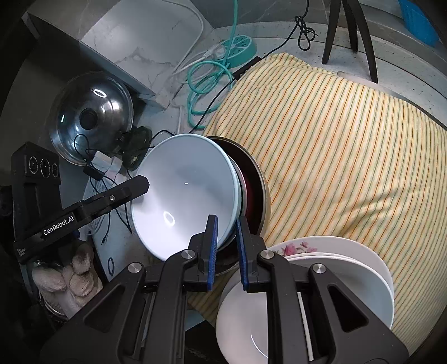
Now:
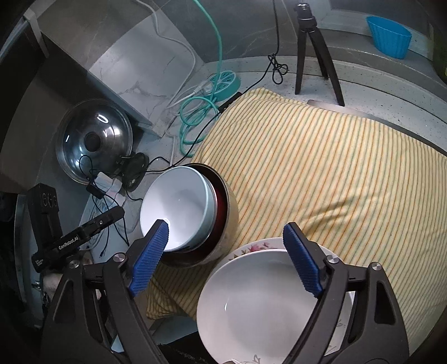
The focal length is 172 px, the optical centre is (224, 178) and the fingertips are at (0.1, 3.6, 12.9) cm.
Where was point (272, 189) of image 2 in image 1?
[308, 172]
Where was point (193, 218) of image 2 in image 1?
[210, 204]
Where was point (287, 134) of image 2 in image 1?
[322, 106]
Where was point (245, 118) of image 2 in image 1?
[269, 85]
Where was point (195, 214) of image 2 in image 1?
[213, 199]
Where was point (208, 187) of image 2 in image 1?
[231, 164]
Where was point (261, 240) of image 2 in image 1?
[299, 238]
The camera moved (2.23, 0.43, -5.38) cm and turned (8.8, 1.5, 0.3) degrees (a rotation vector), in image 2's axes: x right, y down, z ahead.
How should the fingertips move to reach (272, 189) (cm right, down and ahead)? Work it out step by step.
Same point in image 1: (308, 172)
Lens distortion: too large to triangulate
Estimated depth ≈ 22.9 cm
Right of the camera ≈ 6.6 cm
Down from the camera ≈ 1.6 cm
From the fingertips = (right, down, depth) - fingertips = (6.6, 1.6, 22.9) - (0.1, 3.6, 12.9) = (6.5, -2.0, 10.0) cm
Would closing now pinch that exact spot? no
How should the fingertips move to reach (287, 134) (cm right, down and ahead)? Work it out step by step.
Same point in image 1: (322, 106)
Lens distortion: too large to triangulate
Estimated depth ≈ 25.1 cm
Right of the camera ≈ 9.9 cm
Down from the camera ≈ -6.9 cm
From the fingertips = (right, down, depth) - fingertips = (9.9, -6.9, 25.1) - (0.1, 3.6, 12.9) = (9.8, -10.5, 12.2) cm
Would closing now pinch that exact spot? no
